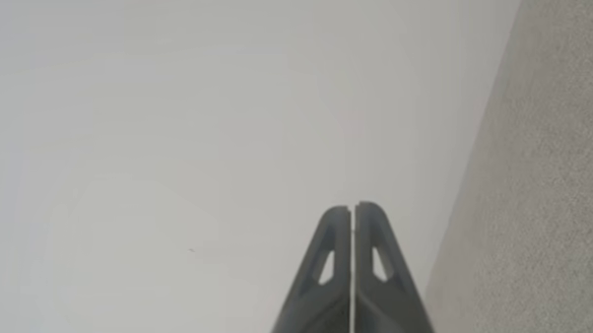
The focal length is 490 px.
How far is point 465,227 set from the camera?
42.0cm

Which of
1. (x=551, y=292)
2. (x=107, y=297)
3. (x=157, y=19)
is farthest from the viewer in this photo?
(x=107, y=297)

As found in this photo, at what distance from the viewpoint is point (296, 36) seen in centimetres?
59.4

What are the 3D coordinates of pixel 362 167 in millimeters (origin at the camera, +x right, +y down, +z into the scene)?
(95, 2, 693)

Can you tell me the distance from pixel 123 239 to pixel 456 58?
558 millimetres

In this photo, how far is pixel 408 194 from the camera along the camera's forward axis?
0.713 metres

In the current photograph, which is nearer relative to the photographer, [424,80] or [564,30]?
[564,30]

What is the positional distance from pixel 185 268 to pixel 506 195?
594mm

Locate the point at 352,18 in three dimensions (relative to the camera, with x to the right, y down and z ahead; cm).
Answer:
(6.8, -18.1, 57.7)

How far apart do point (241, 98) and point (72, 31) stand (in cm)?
21.6

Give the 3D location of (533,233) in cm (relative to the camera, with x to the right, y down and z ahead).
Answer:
(14.2, 4.1, 28.2)

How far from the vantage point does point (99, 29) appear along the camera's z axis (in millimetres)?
596

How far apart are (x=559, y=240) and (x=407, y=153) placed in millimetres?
429

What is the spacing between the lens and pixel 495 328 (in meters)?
0.329

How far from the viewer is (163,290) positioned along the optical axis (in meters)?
0.835

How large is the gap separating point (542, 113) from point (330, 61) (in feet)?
1.161

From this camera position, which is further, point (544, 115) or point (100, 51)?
point (100, 51)

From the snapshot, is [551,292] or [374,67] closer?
[551,292]

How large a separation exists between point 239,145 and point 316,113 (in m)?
0.117

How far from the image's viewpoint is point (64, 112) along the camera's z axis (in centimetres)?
66.0

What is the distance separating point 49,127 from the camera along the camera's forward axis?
67.2cm

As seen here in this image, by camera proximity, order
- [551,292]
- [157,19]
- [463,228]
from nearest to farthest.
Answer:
[551,292], [463,228], [157,19]

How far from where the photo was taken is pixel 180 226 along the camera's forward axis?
760mm
